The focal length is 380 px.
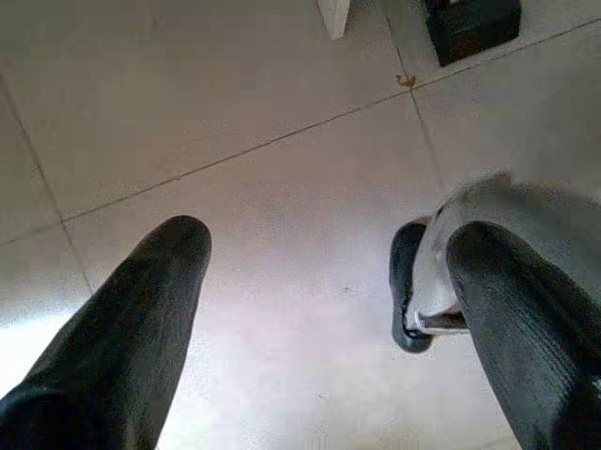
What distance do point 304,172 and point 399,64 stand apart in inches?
8.31

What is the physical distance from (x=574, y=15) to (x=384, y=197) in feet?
1.17

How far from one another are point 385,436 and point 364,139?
18.72 inches

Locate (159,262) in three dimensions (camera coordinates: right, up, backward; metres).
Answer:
(-0.029, -0.008, -0.076)

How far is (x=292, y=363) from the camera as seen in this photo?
618 millimetres

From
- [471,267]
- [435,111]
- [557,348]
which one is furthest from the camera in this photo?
[435,111]

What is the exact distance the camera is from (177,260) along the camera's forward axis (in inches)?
3.13

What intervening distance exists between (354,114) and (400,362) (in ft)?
1.28

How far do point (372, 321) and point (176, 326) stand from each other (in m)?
0.55

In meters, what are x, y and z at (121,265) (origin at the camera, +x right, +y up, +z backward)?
(-0.036, -0.008, -0.075)

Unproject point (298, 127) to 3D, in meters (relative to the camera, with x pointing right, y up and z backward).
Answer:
(-0.008, 0.148, -0.584)

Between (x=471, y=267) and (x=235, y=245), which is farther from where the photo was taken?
(x=235, y=245)

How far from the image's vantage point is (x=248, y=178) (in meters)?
0.60

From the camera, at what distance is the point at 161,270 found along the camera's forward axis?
0.07 m

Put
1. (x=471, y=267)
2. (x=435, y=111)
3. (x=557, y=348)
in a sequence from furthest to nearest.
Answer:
1. (x=435, y=111)
2. (x=471, y=267)
3. (x=557, y=348)

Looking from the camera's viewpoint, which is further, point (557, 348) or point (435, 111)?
point (435, 111)

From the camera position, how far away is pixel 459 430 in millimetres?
599

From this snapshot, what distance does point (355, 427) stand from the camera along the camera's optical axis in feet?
2.02

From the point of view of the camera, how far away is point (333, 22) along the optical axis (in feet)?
1.71

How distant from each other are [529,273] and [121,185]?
63.4cm

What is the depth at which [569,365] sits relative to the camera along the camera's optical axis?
0.06m

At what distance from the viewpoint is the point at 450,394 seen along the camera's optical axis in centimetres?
59.3

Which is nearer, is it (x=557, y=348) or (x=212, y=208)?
(x=557, y=348)
